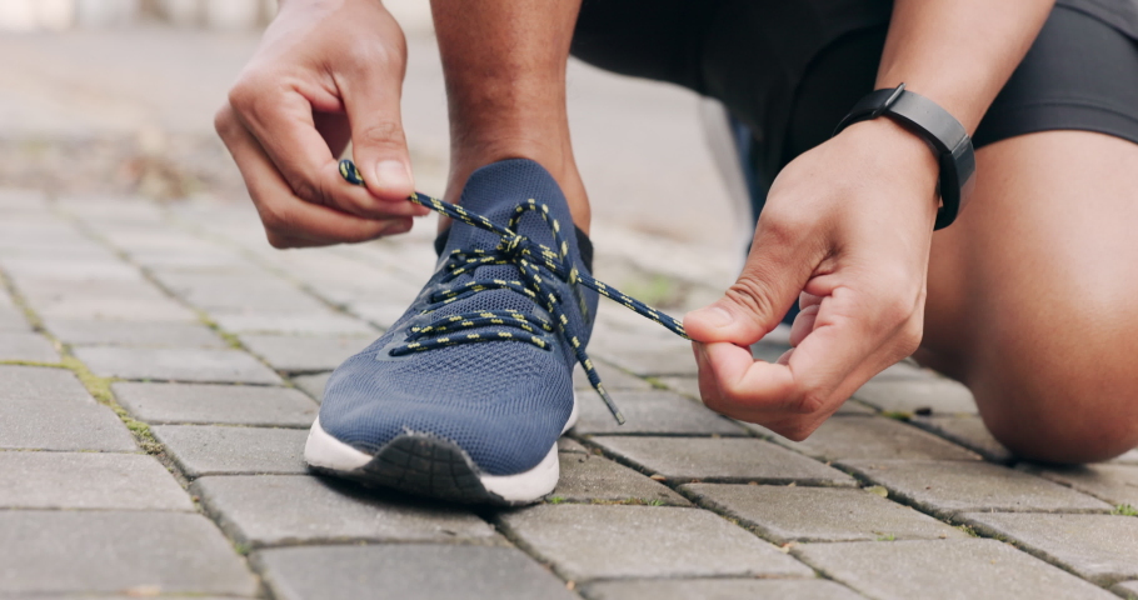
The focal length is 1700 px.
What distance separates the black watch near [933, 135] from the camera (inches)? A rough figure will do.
30 in.
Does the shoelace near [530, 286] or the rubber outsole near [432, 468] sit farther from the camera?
The shoelace sits farther back.
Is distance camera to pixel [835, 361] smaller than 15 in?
no
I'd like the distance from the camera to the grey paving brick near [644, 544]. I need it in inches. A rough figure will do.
That's 27 in.
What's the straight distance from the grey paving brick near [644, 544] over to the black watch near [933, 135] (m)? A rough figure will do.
About 0.23 m, straight-line.
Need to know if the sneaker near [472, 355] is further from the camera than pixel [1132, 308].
no
